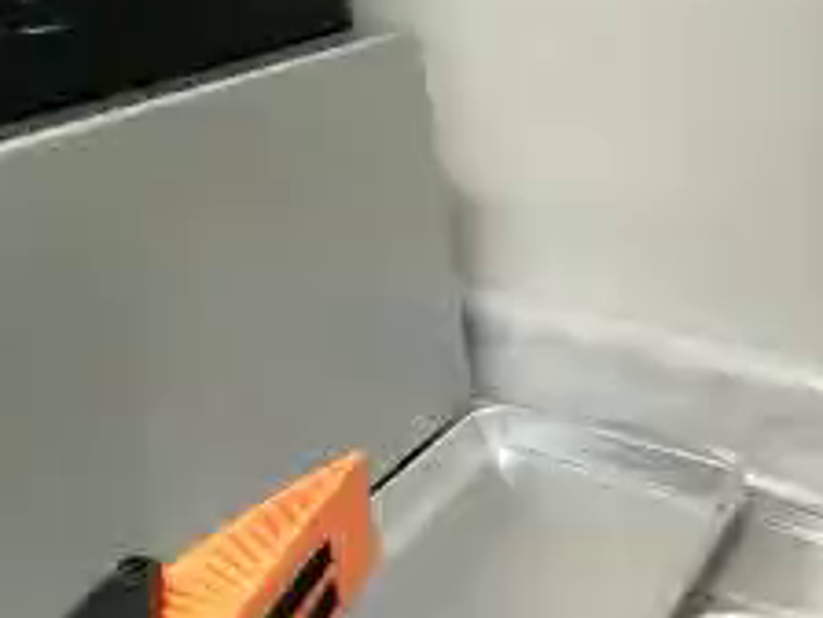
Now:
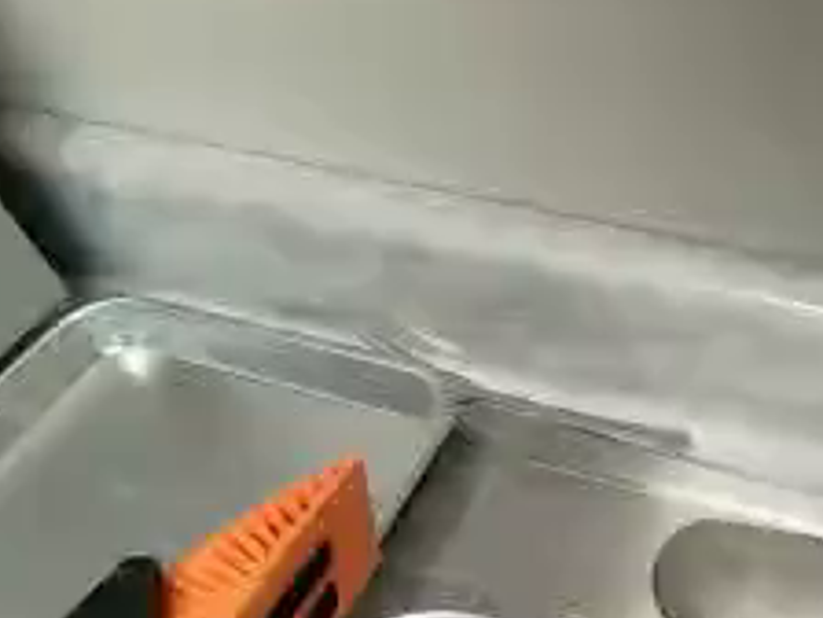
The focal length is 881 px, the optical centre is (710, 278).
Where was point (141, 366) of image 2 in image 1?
[507, 453]
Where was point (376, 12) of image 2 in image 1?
[741, 226]
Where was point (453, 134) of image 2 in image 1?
[769, 304]
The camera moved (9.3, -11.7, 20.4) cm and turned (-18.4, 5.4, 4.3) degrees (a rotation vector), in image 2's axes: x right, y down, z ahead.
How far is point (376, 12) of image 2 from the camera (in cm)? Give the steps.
Same point in image 1: (741, 226)
Lens distortion: small
Corrected for the turn = (741, 226) rotated by (18.4, -5.4, -4.3) degrees = (641, -73)
Disparity in x = 641 - 376 = 265 px
Pixels from centre = 641 - 710 = -69 px
Depth = (focal length · move right - pixels from centre · move ahead) / disparity = (881 · 9.3 - (-69) · 20.4) / 265 = (8193.3 - (-1407.6)) / 265 = 9600.9 / 265 = 36.2 cm
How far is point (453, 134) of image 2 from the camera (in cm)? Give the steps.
Same point in image 1: (769, 304)
Lens distortion: small
Corrected for the turn = (769, 304) rotated by (18.4, -5.4, -4.3) degrees = (677, 12)
Disparity in x = 677 - 453 = 224 px
Pixels from centre = 677 - 710 = -33 px
Depth = (focal length · move right - pixels from centre · move ahead) / disparity = (881 · 9.3 - (-33) · 20.4) / 224 = (8193.3 - (-673.2)) / 224 = 8866.5 / 224 = 39.6 cm
